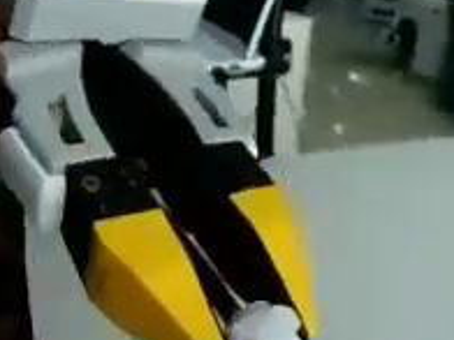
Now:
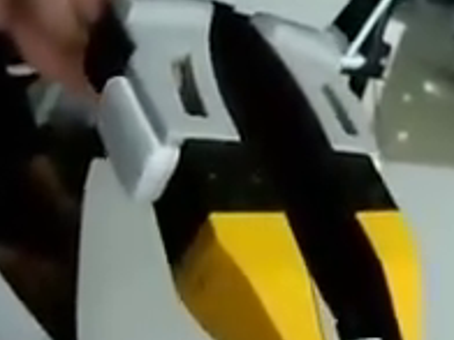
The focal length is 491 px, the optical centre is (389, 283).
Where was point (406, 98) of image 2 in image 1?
[333, 90]
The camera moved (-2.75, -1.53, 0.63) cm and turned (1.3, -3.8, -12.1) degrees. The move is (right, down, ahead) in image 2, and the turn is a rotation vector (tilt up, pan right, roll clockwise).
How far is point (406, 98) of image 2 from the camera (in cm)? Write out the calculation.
Match in image 1: (333, 90)
Lens distortion: too large to triangulate
Estimated depth ~ 339.6 cm
